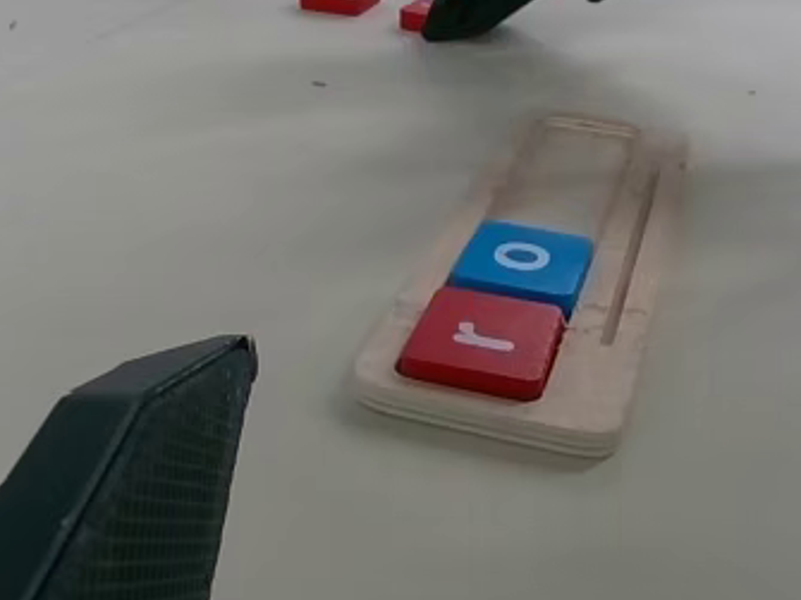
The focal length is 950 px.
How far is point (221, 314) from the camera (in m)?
0.268
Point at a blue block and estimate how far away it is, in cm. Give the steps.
Location: (515, 261)
Edge pixels: (467, 248), (583, 278)
Size in pixels = √((583 − 467)² + (278 − 248)²) = 120 px
True size ≈ 3.4 cm
Depth = focal length × true size ÷ size in pixels = 950 × 3.4 ÷ 120 = 26.9 cm
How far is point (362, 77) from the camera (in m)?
0.428
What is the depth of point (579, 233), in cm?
30.9
